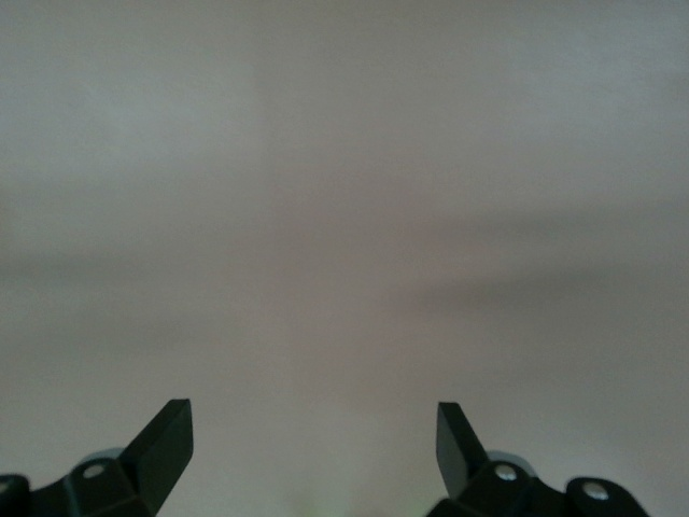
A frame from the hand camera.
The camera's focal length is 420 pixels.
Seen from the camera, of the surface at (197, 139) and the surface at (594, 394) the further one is the surface at (594, 394).
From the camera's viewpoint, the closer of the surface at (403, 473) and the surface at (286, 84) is the surface at (286, 84).
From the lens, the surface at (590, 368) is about 0.57 m away.
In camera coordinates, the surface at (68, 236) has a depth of 0.52 m.
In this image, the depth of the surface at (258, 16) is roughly 0.46 m.
